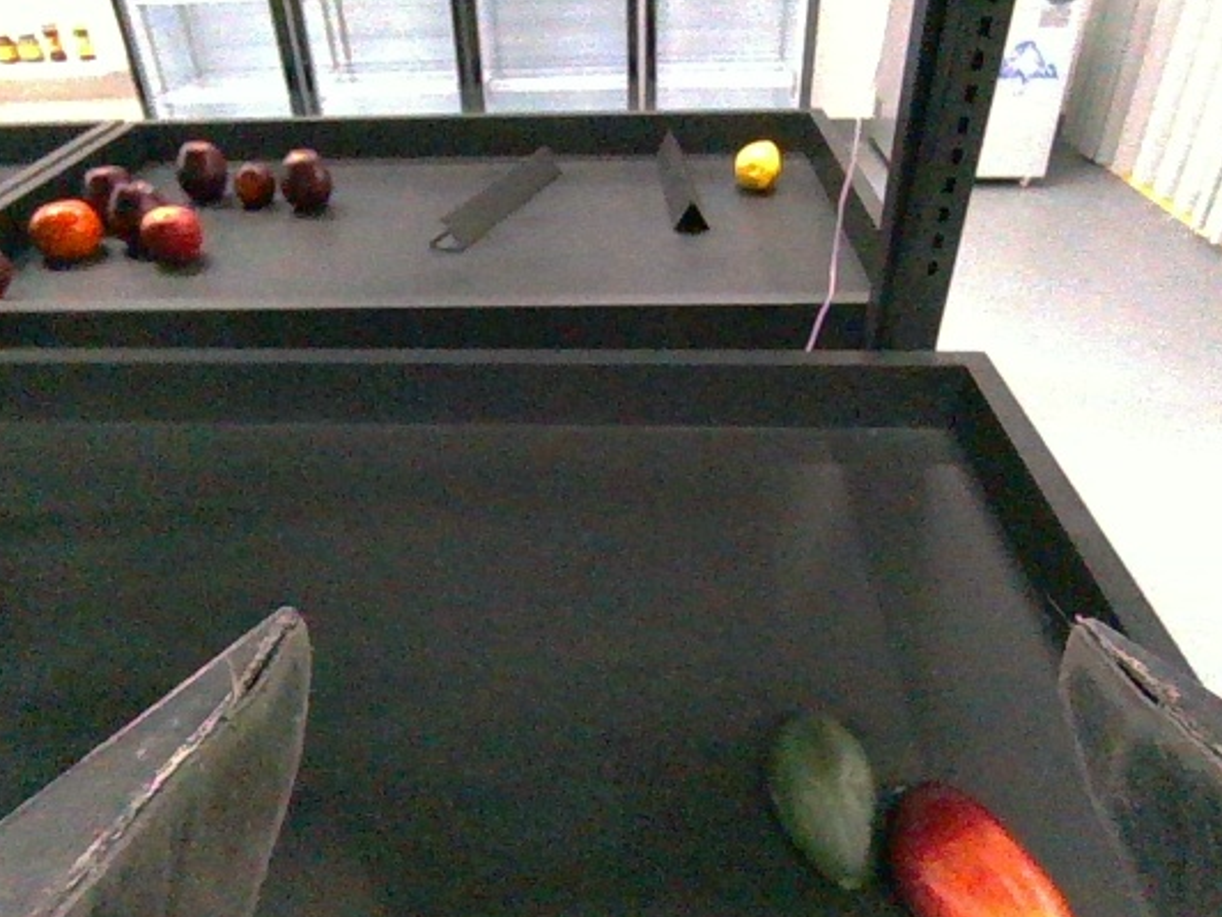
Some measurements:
Edge to edge, how wide is the dull green oval fruit? Tell me briefly.
Answer: Around 2.2 in, I'd say.
What size is the dull green oval fruit along its longest edge? Tell me briefly.
Answer: Somewhere around 3.5 in.
Roughly how far is the dull green oval fruit at pixel (828,794) from the apple at pixel (981,888) in the actual scene? Tell me briefly.
Answer: Close to 3.3 in.
